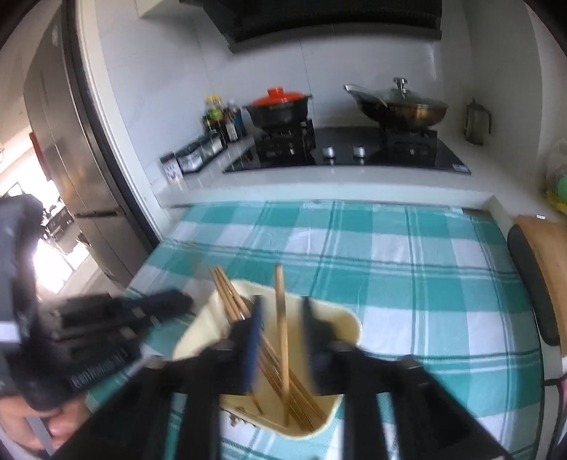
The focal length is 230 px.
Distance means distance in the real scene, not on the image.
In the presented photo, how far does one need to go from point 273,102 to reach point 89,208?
1020 mm

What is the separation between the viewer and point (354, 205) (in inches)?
20.32

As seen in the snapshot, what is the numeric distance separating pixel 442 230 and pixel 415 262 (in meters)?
0.124

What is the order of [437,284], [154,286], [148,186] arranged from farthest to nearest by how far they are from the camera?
[148,186] > [154,286] > [437,284]

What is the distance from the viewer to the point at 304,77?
84.0 centimetres

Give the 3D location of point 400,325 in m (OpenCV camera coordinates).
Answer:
(0.172, 0.138, 0.279)

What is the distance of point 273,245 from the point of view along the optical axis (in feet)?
1.545

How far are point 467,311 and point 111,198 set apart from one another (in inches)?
43.90

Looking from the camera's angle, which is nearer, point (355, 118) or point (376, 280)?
point (376, 280)

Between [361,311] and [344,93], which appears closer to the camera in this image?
[361,311]

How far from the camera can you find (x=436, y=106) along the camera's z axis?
475 millimetres

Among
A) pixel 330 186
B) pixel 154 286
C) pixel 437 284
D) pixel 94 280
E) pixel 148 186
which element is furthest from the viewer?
pixel 94 280

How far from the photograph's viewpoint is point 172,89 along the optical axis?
71.1 cm

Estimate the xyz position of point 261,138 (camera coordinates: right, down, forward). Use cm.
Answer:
(-7.7, -32.6, 76.2)

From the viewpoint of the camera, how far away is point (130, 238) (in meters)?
0.857

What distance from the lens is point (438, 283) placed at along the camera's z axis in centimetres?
31.3

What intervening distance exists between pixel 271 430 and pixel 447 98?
117.4cm

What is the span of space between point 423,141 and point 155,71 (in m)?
0.977

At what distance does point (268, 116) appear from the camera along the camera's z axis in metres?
0.685

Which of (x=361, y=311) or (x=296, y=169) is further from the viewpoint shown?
(x=296, y=169)

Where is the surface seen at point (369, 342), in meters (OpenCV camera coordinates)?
(0.121, 0.156, 0.272)

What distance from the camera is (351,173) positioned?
1.769 ft

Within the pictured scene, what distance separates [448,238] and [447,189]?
12.9cm
